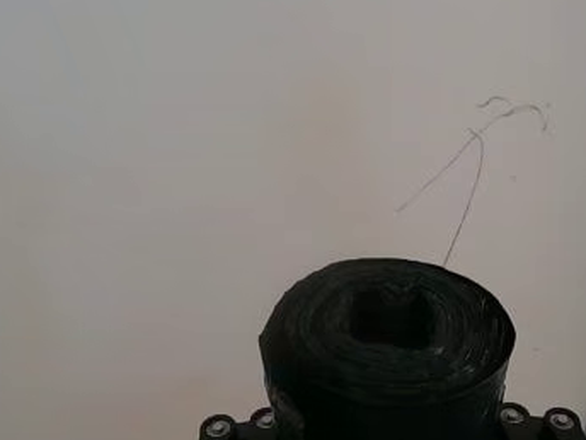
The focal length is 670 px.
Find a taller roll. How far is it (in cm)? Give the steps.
Position in the image: (360, 439)
Edges: (268, 390), (503, 375)
Span in the image = √((503 − 268)² + (390 − 375)²) = 235 px
Real span ≈ 4.9 cm
Depth = focal length × real span / span in the image = 670 × 4.9 / 235 = 14.0 cm
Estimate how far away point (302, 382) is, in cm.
13.1
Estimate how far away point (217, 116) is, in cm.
31.6
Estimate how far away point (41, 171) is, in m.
0.268
